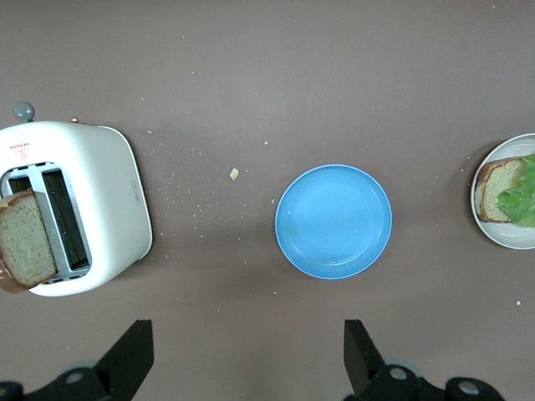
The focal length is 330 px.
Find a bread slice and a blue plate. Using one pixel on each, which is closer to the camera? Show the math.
Bread slice: pixel (27, 258), depth ≈ 36.6 cm
Blue plate: pixel (333, 217), depth ≈ 56.2 cm
Depths: 36.6 < 56.2
Closer: bread slice
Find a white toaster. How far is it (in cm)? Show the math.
Position in the image: (78, 167)
Opposite edges: (53, 122), (96, 286)
Size in pixels = √((96 − 53)² + (286 − 122)²) = 170 px
Physical size ≈ 20.9 cm
Depth = focal length × physical size / size in pixels = 330 × 20.9 / 170 = 40.6 cm
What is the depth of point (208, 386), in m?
0.61
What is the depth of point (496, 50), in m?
0.53
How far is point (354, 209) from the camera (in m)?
0.56
